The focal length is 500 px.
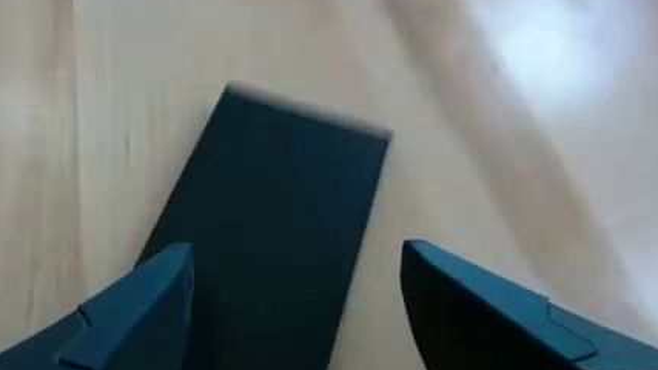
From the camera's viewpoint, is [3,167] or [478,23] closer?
[3,167]

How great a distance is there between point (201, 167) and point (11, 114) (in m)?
0.060

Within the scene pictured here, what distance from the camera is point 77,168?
12.3 centimetres

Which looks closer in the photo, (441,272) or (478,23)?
(441,272)

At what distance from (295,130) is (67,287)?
0.067 meters

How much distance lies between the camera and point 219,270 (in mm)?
105

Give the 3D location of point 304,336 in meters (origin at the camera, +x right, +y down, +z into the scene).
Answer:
(-0.005, 0.031, 0.101)

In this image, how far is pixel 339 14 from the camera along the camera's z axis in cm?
16.6

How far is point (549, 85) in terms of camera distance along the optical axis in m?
0.162

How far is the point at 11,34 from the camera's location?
0.143 metres

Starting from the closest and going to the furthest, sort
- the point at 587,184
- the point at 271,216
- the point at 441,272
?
the point at 441,272
the point at 271,216
the point at 587,184

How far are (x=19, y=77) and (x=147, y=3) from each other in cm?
4.7

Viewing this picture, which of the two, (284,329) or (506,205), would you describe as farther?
(506,205)

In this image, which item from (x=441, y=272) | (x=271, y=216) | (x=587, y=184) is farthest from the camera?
(x=587, y=184)

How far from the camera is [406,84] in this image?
0.506 ft

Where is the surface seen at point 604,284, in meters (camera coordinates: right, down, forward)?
(0.066, 0.024, 0.130)

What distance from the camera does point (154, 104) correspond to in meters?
0.137

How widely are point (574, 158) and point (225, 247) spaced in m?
0.102

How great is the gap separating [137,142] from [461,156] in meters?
0.089

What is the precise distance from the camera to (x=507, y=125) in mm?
152

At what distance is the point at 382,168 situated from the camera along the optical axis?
137mm

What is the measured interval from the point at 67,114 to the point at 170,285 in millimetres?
78

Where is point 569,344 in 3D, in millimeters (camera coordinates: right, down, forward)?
(30, 20, 67)
